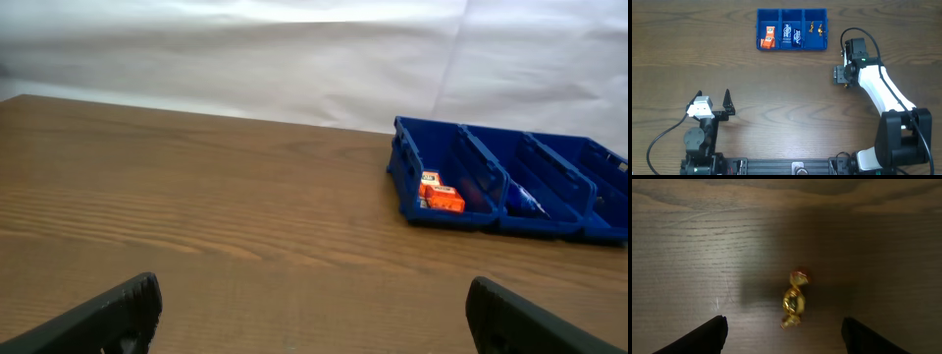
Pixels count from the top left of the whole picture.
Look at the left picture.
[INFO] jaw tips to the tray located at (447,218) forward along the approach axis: 247 millimeters
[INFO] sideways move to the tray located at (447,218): 146 millimeters to the right
